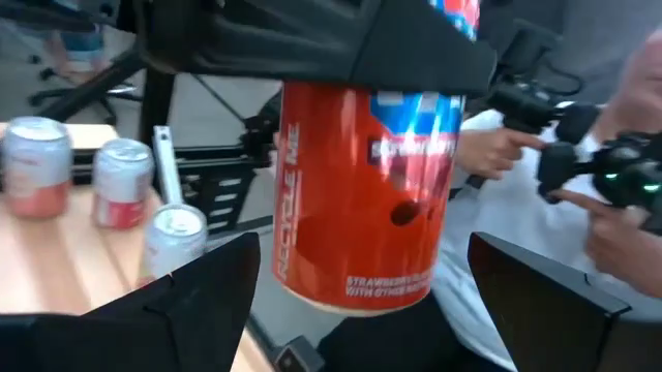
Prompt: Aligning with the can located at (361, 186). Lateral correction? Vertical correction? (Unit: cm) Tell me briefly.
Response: About 0.2 centimeters left and 2.1 centimeters up.

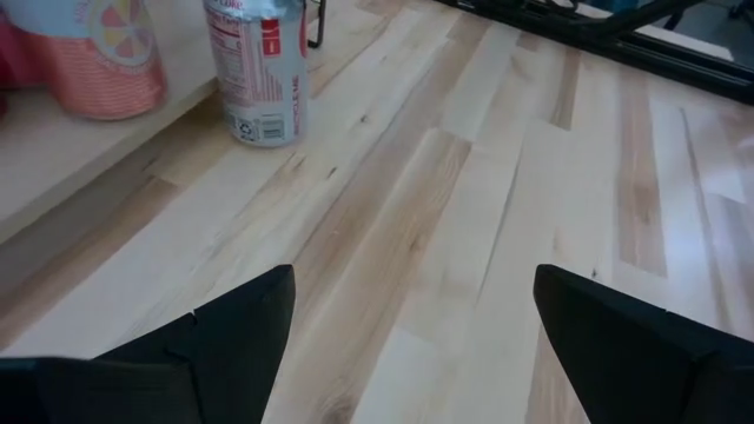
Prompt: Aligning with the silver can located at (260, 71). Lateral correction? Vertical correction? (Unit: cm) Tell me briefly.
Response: About 9.3 centimeters left and 5.9 centimeters up.

